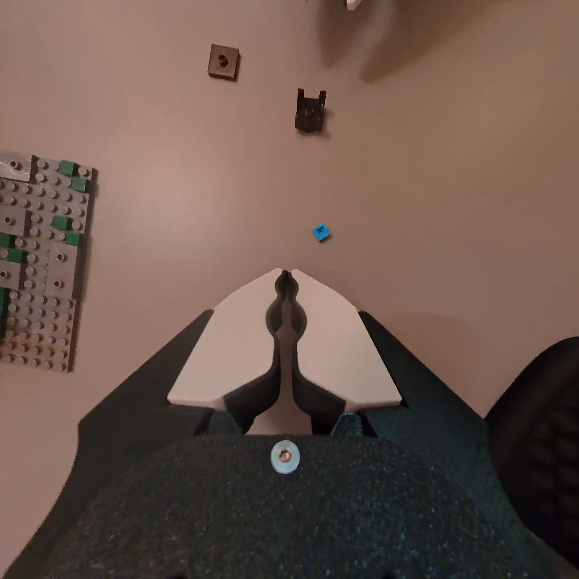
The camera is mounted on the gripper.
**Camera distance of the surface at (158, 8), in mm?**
The surface at (158, 8) sits about 142 mm away.

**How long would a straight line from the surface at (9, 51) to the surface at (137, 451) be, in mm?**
It comes to 239 mm.

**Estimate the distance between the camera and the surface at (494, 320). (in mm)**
Approximately 154 mm.

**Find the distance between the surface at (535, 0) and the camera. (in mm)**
Estimated at 141 mm.

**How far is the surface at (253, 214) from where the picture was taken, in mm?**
The depth is 150 mm.

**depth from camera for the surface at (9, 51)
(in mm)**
Maybe 144 mm.

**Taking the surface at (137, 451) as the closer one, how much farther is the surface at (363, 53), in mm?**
By about 91 mm.

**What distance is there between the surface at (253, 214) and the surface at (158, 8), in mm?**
~130 mm

